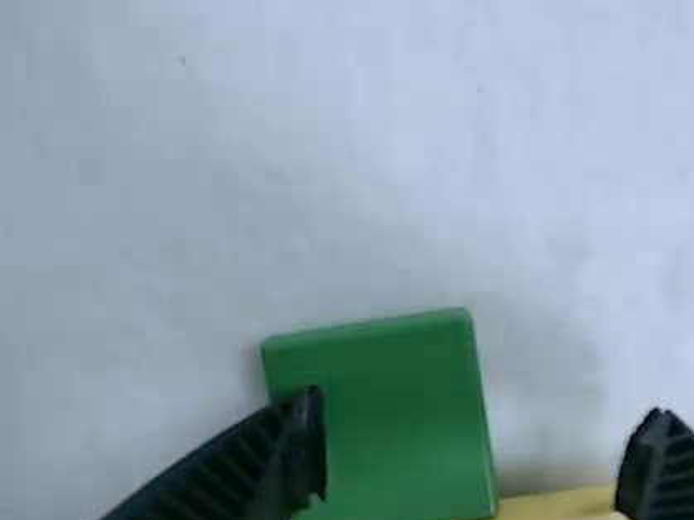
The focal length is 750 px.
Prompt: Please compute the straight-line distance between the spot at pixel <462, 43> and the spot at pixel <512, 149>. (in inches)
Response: about 0.9 inches

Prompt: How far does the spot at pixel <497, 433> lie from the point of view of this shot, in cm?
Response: about 15.1 centimetres

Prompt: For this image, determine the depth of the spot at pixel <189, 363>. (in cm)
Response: about 14.8 centimetres

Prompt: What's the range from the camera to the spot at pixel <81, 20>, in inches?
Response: about 5.7 inches

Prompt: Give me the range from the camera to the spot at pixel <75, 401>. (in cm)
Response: about 15.1 centimetres

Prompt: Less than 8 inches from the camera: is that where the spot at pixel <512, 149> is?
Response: yes

